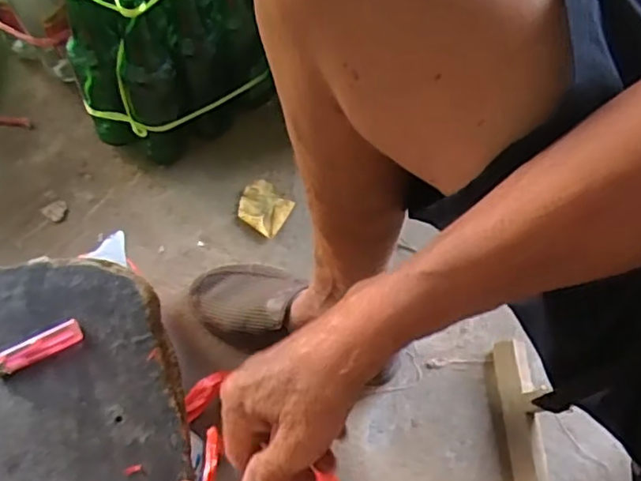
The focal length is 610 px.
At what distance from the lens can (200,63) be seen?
81.4cm

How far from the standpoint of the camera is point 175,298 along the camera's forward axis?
795 mm

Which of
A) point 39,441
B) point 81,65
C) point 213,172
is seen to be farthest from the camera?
point 213,172

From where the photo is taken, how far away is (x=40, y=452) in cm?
49.5

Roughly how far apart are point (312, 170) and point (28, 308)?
29.6 cm

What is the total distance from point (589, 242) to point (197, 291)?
531mm

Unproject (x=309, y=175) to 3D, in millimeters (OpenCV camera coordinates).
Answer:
(-9, -51, 483)

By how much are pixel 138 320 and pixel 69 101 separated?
1.893 feet

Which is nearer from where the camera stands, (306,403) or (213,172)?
(306,403)

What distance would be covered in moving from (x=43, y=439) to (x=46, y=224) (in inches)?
17.84

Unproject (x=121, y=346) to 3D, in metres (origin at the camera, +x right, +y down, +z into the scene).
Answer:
(-0.174, 0.093, 0.526)

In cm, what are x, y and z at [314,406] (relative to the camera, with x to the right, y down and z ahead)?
(-0.3, 9.5, 34.5)

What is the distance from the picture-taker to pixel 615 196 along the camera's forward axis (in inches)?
12.26

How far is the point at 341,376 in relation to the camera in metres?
0.339

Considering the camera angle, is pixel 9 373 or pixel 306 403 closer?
pixel 306 403

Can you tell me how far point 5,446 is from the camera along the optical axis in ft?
1.633

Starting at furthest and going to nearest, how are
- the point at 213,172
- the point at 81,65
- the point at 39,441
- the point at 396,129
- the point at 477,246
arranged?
the point at 213,172 > the point at 81,65 > the point at 39,441 > the point at 396,129 > the point at 477,246

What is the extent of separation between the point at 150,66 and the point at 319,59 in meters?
0.433

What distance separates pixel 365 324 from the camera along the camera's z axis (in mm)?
334

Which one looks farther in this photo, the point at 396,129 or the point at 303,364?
the point at 396,129

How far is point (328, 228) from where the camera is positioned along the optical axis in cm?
51.8

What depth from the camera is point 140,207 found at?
2.843ft

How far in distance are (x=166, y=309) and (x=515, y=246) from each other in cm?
56.3
